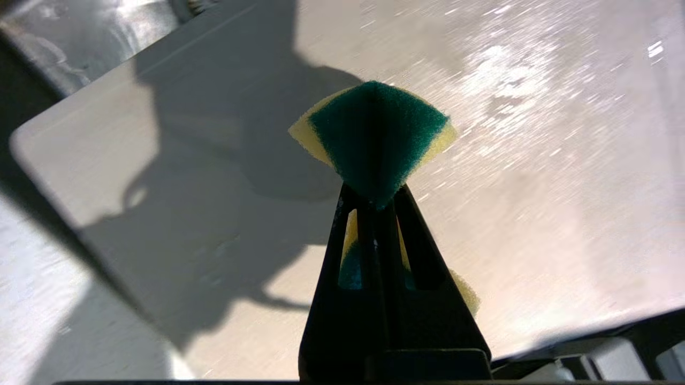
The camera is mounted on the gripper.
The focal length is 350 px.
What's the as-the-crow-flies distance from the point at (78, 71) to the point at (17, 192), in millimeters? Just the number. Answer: 239
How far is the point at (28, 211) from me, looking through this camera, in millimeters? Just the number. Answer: 285
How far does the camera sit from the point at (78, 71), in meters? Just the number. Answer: 0.449
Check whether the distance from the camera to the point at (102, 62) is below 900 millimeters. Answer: yes
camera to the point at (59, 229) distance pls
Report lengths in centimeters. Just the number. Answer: 29.3
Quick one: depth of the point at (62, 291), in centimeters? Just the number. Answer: 29.4
